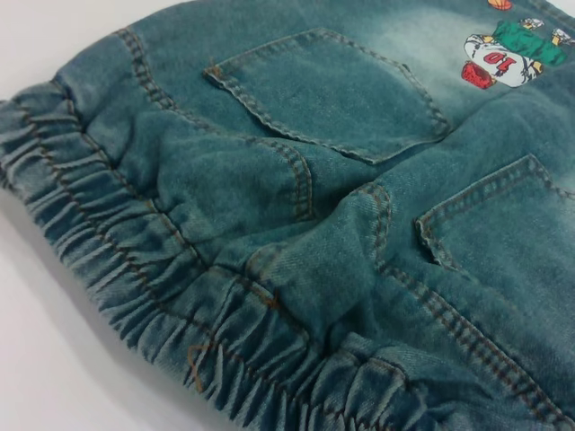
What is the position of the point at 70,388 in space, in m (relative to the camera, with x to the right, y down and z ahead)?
(-0.071, 0.058, 0.187)

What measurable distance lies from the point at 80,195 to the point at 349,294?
0.380 ft

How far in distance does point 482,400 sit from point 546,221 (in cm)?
13.6

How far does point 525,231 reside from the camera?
0.299 m

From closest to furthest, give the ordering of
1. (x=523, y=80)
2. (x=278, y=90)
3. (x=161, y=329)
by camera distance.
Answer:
1. (x=161, y=329)
2. (x=278, y=90)
3. (x=523, y=80)

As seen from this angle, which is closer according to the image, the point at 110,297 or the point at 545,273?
the point at 110,297

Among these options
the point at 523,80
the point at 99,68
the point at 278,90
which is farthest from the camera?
the point at 523,80

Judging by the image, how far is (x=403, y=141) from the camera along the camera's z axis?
1.039 ft

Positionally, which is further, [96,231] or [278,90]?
[278,90]

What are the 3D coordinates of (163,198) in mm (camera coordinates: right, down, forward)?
(-50, -8, 233)

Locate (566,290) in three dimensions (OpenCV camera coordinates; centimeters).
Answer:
(14.4, 3.7, 27.9)

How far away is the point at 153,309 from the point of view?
8.01 inches

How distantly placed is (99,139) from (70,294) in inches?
2.74

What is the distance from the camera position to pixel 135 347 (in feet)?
0.648

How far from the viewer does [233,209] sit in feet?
0.777

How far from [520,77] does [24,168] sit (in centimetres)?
35.2

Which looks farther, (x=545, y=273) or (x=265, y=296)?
(x=545, y=273)

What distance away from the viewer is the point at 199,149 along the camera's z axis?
0.815ft

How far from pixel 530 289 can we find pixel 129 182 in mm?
198

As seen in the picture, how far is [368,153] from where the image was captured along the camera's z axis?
0.288 meters

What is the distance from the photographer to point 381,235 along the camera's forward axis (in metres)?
0.247

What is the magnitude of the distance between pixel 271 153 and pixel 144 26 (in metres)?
0.100

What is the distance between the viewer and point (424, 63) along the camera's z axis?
0.388m
